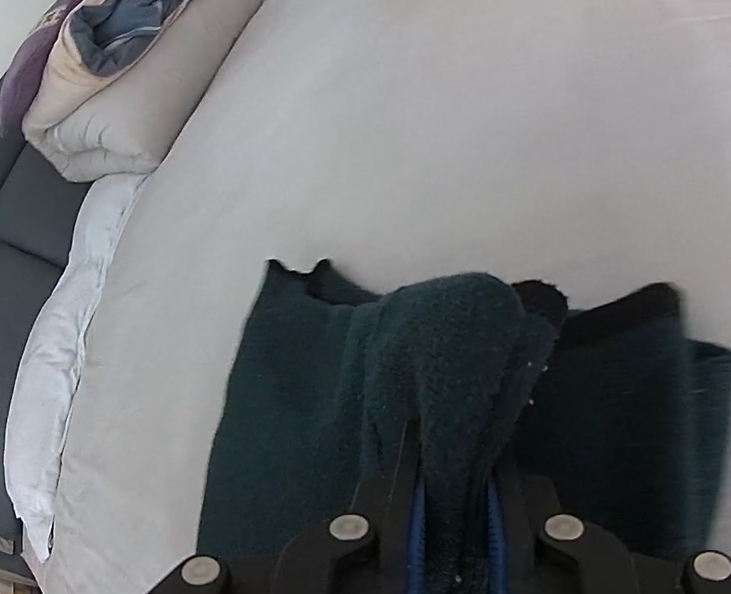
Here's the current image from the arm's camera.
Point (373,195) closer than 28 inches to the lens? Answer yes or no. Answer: yes
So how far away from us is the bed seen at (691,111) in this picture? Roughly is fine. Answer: approx. 6 inches
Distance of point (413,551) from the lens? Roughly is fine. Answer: approx. 3 inches
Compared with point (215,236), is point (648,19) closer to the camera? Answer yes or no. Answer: yes
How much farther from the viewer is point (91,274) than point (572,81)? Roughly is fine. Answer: approx. 36 inches
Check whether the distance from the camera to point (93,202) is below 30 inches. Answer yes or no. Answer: no
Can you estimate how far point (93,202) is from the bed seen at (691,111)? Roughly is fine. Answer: approx. 56 inches
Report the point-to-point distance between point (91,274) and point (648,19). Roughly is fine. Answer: approx. 50 inches
